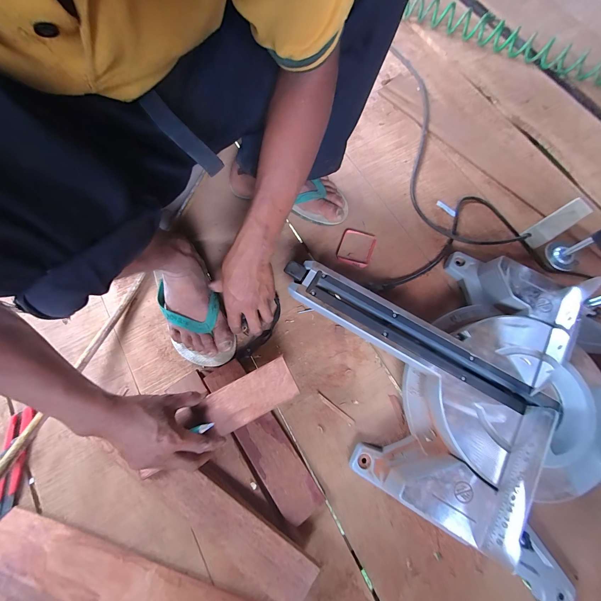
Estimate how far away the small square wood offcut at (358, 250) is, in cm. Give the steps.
Opposite edges: (361, 231), (350, 265)
Physical size ≈ 7.0 cm
Size in pixels = √((361 - 350)² + (265 - 231)²) = 36 px
Focal length ≈ 280 px
Depth = focal length × physical size / size in pixels = 280 × 7.0 / 36 = 54.4 cm
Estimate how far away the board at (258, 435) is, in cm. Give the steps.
Opposite edges: (221, 366), (309, 517)
Physical size ≈ 28.1 cm
Size in pixels = √((309 - 221)² + (517 - 366)²) = 175 px
Depth = focal length × physical size / size in pixels = 280 × 28.1 / 175 = 45.0 cm
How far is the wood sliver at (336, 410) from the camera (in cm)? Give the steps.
Opposite edges: (317, 393), (355, 424)
Physical size ≈ 8.1 cm
Size in pixels = √((355 - 317)² + (424 - 393)²) = 49 px
Depth = focal length × physical size / size in pixels = 280 × 8.1 / 49 = 46.3 cm
